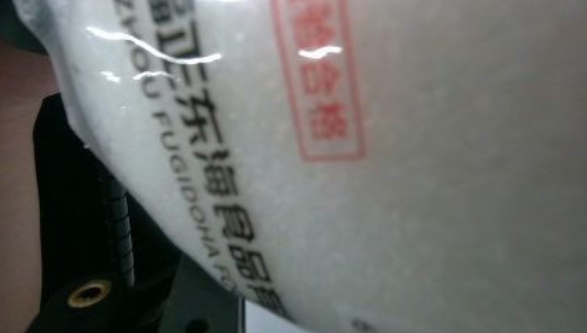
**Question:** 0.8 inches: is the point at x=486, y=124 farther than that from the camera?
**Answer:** Yes

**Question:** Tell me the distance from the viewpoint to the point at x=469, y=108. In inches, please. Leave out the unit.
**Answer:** 1.6

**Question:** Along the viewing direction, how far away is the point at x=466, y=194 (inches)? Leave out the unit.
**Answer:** 1.7

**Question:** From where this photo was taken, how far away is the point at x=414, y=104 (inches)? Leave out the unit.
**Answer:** 1.6

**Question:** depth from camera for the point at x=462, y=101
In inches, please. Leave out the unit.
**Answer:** 1.6

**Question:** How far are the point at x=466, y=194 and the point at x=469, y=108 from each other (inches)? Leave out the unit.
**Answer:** 0.5

